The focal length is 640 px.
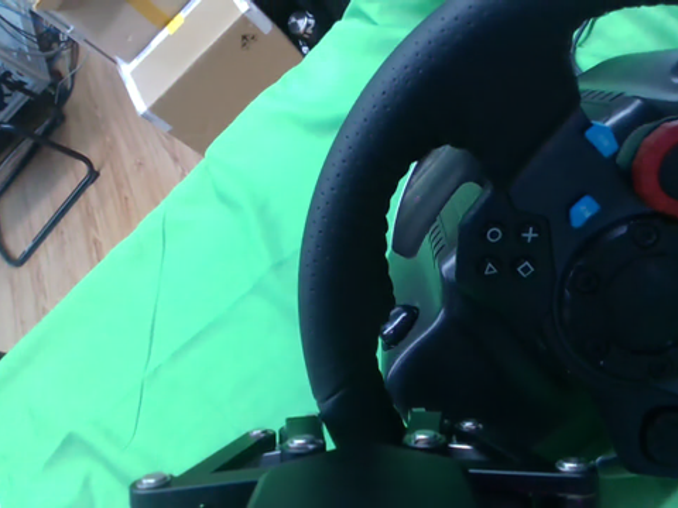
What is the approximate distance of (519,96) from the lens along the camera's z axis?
220 millimetres

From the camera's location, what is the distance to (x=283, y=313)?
0.576m

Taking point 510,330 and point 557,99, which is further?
point 510,330

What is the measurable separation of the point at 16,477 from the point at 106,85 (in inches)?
100.94

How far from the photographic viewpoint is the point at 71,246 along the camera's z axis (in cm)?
260.9

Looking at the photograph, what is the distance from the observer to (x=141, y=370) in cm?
64.9

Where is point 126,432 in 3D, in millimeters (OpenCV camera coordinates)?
(-202, 171, 627)

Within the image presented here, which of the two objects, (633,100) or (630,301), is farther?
(633,100)

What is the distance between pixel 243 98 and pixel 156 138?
80.2cm

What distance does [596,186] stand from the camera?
0.772 ft

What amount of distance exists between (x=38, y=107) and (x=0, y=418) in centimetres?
276.6

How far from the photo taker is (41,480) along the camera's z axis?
0.664m

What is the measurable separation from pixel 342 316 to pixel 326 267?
2.0cm

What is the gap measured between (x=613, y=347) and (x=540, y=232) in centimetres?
5.9

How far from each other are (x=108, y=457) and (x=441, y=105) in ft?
1.774

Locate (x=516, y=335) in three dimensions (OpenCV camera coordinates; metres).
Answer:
(0.090, 0.041, 0.321)

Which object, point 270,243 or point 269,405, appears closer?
point 269,405

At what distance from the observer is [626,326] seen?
0.827 ft

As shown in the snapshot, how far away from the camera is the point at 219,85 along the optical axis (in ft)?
6.008

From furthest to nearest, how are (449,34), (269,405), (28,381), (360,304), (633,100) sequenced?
(28,381) → (269,405) → (633,100) → (360,304) → (449,34)

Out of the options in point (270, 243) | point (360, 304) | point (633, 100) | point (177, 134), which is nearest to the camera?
point (360, 304)

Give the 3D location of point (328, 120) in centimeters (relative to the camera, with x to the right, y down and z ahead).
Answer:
(-1.0, -13.2, 62.9)

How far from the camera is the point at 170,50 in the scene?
1850 mm
